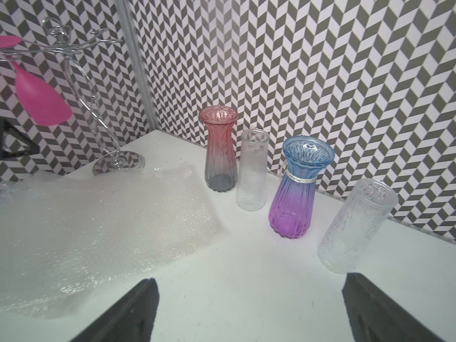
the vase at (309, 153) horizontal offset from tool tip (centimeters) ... 15.1 to the right
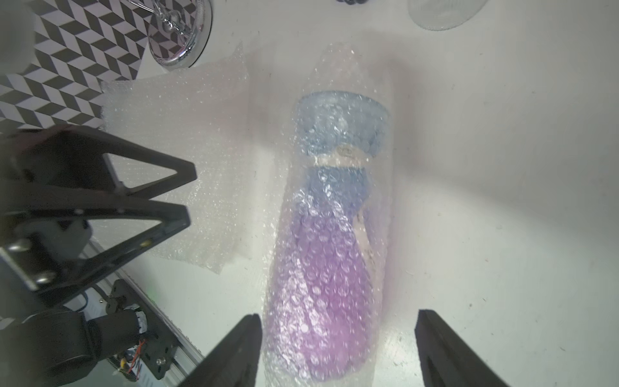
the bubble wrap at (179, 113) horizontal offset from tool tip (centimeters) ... 25.5 to the left
